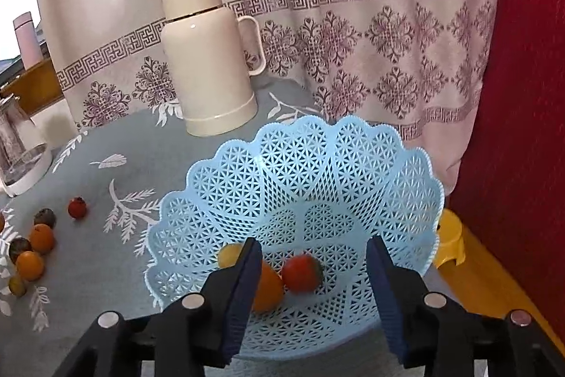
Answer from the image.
If this photo were flipped upside down, would the cream thermos seen at (208, 58) appear below the blurred red fruit seen at (301, 273)?
=> Yes
A mislabeled point sits on the blurred red fruit seen at (301, 273) although it was supposed to mark the cream thermos seen at (208, 58). Is the mistake an offset to the right or left?
=> Right
Assuming the blurred red fruit seen at (301, 273) and the cream thermos seen at (208, 58) were identical in real size, which would cover fewer pixels, the blurred red fruit seen at (301, 273) or the cream thermos seen at (208, 58)?
=> The cream thermos
If you stuck a marker halfway between the cream thermos seen at (208, 58) and the blurred red fruit seen at (301, 273), which side of the marker would the cream thermos seen at (208, 58) be on, right or left?
=> Left
